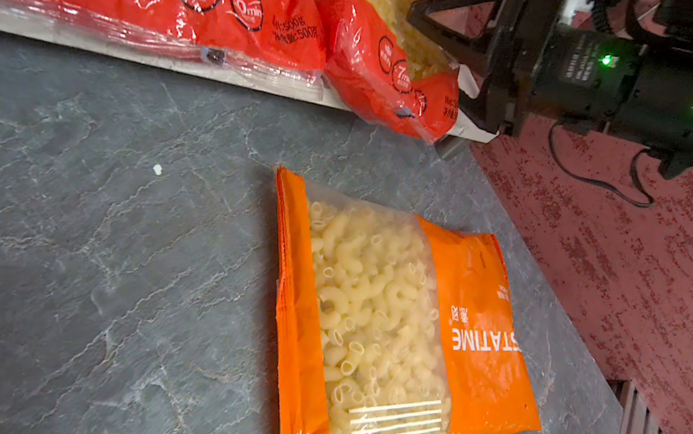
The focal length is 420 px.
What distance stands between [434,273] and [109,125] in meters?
0.245

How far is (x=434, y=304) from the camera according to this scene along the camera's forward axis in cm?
32.2

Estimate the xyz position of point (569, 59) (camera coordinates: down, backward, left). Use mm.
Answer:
(-95, -292, -146)

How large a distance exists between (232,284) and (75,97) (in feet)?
0.461

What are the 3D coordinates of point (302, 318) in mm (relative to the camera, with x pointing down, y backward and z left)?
(60, -259, 28)

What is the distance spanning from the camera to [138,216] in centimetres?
24.7

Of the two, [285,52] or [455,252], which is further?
[455,252]

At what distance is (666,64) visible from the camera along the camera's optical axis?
0.905ft

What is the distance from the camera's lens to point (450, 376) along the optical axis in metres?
0.314

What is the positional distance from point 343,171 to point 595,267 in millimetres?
420

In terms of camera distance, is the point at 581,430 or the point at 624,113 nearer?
the point at 624,113

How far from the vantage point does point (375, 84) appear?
0.287 m

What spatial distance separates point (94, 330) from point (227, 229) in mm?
102

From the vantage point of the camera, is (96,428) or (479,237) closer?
(96,428)

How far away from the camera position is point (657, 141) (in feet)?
0.928

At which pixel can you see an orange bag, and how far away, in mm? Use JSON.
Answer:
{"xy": [389, 323], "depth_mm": 287}

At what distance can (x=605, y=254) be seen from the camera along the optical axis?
59.2cm

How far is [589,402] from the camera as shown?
0.497m
